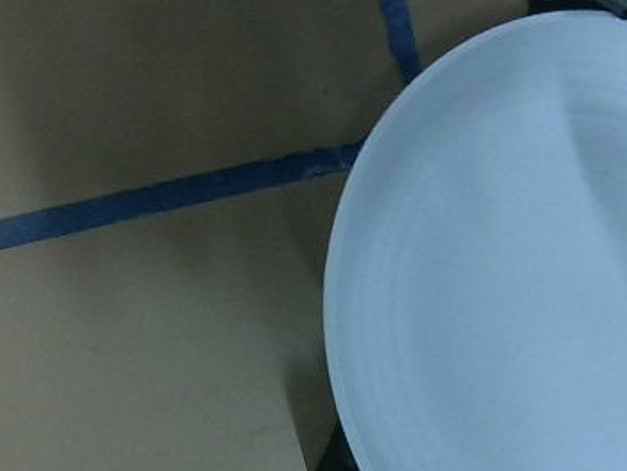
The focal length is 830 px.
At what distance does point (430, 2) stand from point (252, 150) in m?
0.08

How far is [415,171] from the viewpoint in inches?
10.38

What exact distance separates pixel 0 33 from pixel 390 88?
130 millimetres

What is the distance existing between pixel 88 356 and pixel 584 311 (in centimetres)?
17.4

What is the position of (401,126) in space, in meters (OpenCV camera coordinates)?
(0.026, -0.033, 0.249)

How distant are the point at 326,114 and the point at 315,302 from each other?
0.222ft

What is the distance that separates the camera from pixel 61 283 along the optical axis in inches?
11.67

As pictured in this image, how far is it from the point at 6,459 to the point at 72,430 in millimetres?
24

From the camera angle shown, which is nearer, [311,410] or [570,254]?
[570,254]

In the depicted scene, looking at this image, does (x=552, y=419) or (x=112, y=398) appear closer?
(x=552, y=419)

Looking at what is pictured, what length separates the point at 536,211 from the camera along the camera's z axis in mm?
283

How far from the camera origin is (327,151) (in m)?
0.30

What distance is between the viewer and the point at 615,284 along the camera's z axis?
287 mm

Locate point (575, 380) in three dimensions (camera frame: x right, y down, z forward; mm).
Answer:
(92, 51, 284)

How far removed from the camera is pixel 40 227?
29.4 cm

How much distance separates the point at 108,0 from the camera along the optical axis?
0.948 ft

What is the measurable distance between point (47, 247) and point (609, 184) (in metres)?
0.20

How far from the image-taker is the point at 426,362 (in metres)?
0.27

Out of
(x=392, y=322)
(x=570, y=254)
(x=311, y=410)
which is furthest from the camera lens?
(x=311, y=410)

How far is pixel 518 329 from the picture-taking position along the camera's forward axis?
0.926ft

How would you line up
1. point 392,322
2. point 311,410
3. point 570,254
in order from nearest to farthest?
point 392,322 < point 570,254 < point 311,410

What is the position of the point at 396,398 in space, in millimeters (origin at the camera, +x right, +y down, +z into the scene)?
(26, 51, 258)

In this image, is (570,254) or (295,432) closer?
(570,254)
